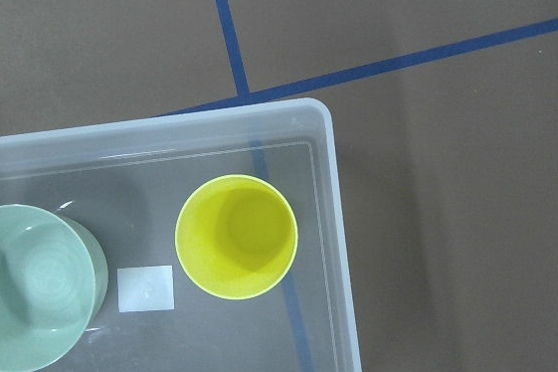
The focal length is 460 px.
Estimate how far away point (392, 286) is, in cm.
36.2
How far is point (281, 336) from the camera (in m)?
0.362
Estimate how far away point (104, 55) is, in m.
0.381
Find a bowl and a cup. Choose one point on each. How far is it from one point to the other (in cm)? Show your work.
Bowl: pixel (37, 288), depth ≈ 37.1 cm
Cup: pixel (237, 236), depth ≈ 36.5 cm
Gap across the image ≈ 16.8 cm
Depth gap = 37.1 - 36.5 = 0.6 cm
Distance = √(gap across the image² + depth gap²) = √(16.8² + 0.6²) = 16.8 cm
